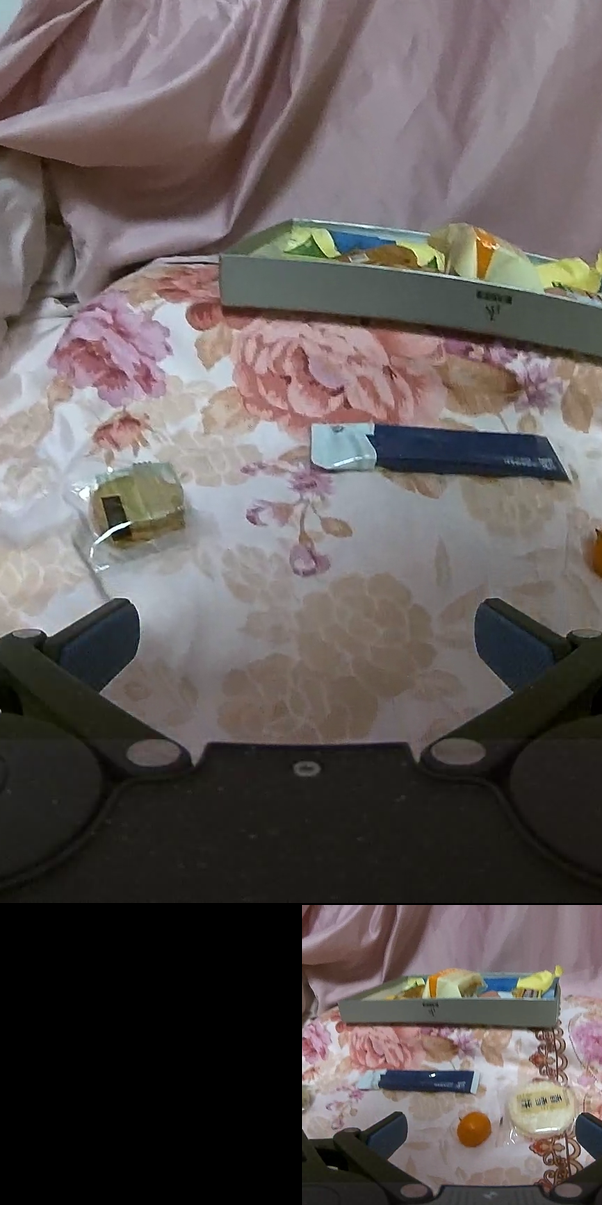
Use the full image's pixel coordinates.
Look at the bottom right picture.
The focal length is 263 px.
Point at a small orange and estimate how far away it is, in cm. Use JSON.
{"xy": [473, 1128], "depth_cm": 25.0}
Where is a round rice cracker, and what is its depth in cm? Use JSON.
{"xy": [541, 1112], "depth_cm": 26.4}
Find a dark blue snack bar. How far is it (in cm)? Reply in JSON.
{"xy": [420, 1080], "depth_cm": 33.6}
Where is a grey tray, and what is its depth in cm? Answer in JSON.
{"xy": [452, 1014], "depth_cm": 34.0}
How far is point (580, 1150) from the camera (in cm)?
23.6
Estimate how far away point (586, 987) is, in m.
0.648
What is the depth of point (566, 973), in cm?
64.0
